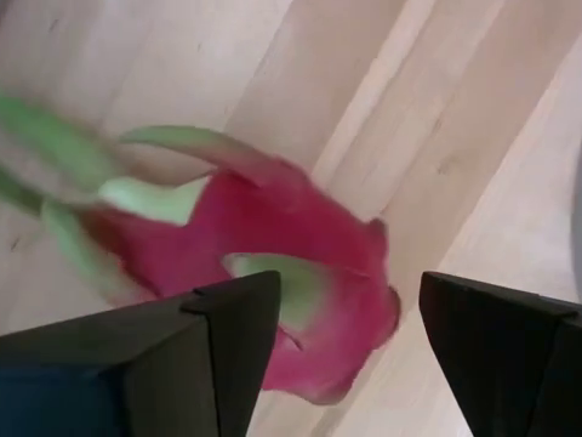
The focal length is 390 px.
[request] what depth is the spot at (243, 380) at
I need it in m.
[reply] Around 0.083 meters.
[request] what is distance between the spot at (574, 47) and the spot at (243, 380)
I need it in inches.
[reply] Around 9.8 inches.
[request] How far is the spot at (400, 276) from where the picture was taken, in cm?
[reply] Around 22.3 centimeters.
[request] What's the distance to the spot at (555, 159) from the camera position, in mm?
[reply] Around 223 millimeters.
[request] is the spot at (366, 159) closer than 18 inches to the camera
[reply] Yes.
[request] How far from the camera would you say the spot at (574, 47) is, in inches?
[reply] Around 8.2 inches.
